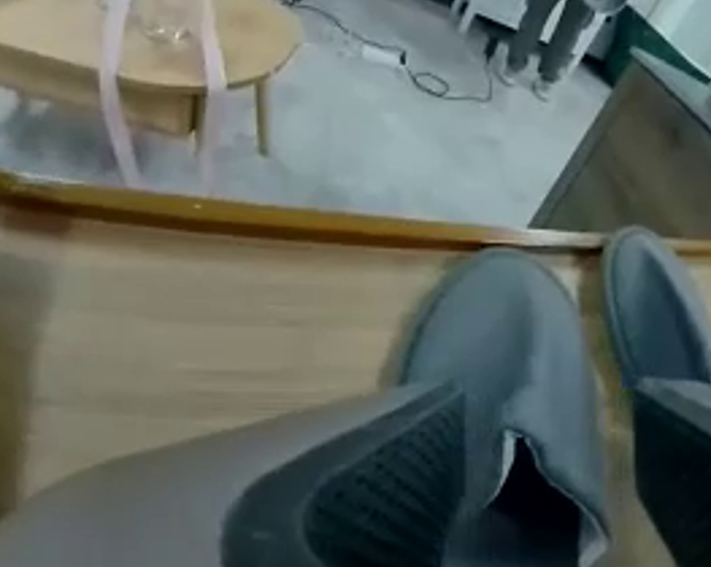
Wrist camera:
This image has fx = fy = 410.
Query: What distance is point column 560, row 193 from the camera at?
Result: Looks like 0.70 meters.
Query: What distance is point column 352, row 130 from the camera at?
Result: Looks like 1.40 meters.
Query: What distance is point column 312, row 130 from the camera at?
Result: Looks like 1.35 meters.
